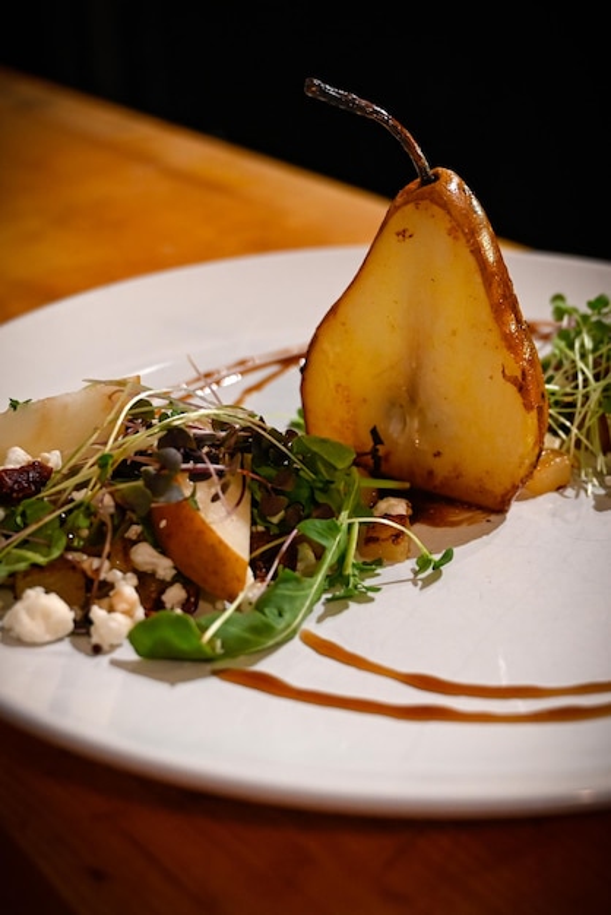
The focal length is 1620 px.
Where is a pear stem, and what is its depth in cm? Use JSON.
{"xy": [374, 116], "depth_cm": 40.6}
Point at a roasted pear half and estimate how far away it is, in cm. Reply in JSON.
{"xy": [430, 345], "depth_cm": 42.1}
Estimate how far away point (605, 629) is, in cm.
36.8
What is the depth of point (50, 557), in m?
0.37
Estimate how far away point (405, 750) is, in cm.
32.3
